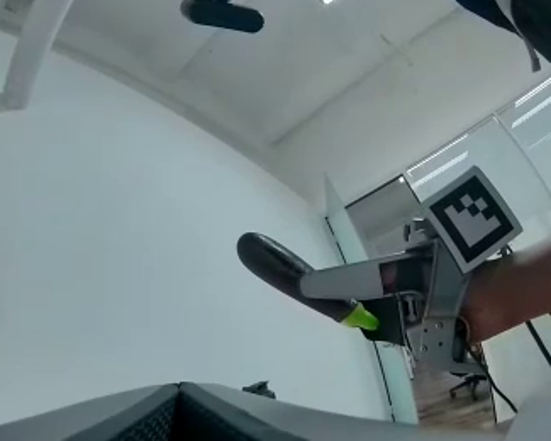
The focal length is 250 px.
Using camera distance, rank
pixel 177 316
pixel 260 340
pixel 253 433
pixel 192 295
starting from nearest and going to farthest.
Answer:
pixel 253 433, pixel 177 316, pixel 192 295, pixel 260 340

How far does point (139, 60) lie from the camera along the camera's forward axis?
66.26 inches

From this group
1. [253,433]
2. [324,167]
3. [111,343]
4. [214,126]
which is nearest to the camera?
[253,433]

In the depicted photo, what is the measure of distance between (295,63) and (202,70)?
896 millimetres

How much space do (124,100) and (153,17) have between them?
1034mm

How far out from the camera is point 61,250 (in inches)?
18.76

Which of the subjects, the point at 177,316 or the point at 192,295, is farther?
the point at 192,295

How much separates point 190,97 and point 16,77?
69.34 inches

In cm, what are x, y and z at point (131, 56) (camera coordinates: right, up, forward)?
(-99.7, 131.8, 161.4)

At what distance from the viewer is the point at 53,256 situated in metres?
0.449

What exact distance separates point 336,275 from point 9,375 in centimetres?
59.0

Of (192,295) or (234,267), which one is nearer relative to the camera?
(192,295)

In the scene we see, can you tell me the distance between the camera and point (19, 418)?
226 mm

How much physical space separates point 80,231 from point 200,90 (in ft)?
6.947

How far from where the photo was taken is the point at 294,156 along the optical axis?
2.911 m

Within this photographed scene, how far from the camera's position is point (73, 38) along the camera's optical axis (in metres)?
1.213

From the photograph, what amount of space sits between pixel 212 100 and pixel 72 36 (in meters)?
1.373

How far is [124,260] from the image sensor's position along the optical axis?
2.044ft

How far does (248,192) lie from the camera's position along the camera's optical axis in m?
1.551

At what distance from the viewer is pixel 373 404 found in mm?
1640

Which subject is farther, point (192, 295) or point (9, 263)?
point (192, 295)

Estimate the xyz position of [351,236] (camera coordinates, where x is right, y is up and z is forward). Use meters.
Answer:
(0.670, -0.133, 2.343)

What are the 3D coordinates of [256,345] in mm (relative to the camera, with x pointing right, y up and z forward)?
(-51, -471, 917)
